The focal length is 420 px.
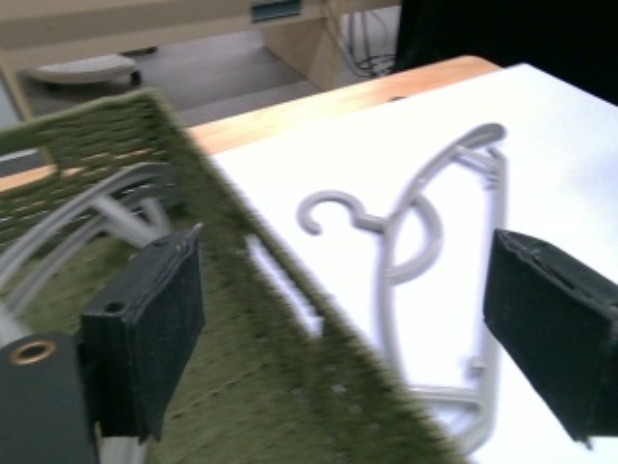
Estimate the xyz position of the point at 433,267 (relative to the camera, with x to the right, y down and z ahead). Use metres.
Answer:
(0.107, 0.031, 0.364)

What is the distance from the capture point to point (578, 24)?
996mm

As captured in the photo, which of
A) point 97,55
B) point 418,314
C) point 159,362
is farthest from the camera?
point 97,55

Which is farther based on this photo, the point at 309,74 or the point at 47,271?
the point at 309,74

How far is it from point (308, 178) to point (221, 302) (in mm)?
177

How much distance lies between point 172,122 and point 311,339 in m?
0.175

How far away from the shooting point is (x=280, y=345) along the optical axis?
0.265m

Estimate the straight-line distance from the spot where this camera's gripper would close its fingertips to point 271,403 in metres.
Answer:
0.184

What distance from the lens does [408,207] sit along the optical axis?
1.354 ft

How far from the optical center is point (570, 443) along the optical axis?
0.265m

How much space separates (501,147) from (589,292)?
48.6cm

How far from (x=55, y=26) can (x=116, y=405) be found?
1413 millimetres

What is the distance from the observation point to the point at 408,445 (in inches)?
6.69

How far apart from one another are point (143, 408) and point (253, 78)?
6.379ft

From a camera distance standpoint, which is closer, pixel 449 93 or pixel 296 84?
pixel 449 93

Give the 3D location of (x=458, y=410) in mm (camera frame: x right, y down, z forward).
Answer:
(97, 116, 272)

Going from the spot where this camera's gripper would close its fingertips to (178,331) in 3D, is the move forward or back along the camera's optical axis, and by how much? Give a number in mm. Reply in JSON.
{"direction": "back", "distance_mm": 30}

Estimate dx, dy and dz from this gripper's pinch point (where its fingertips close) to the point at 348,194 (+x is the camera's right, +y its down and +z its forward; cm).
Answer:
(3.1, -4.4, 30.3)

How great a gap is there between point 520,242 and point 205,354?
23.9 cm

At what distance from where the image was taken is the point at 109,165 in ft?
1.076

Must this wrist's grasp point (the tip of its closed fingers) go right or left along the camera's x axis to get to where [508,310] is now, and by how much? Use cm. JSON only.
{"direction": "right", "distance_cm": 3.5}

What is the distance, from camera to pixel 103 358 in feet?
0.214

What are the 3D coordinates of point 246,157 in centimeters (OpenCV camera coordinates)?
(-6.9, -8.1, 45.6)

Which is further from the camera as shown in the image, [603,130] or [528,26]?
[528,26]

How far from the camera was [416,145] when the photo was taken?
1.626 feet

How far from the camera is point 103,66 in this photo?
5.327 feet

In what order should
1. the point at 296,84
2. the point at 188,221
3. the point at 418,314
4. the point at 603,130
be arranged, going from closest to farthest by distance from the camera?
the point at 418,314 → the point at 188,221 → the point at 603,130 → the point at 296,84
